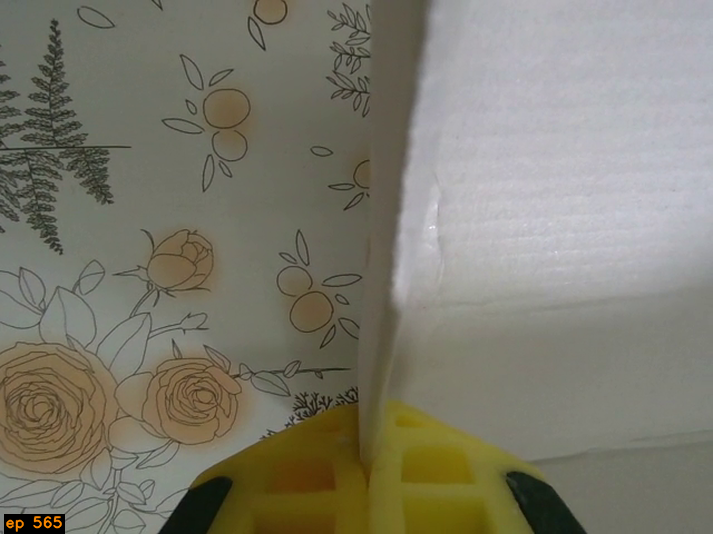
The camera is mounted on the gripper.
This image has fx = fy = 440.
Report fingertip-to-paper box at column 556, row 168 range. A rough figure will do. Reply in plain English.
The distance from the fingertips to the paper box at column 556, row 168 is 82 millimeters.
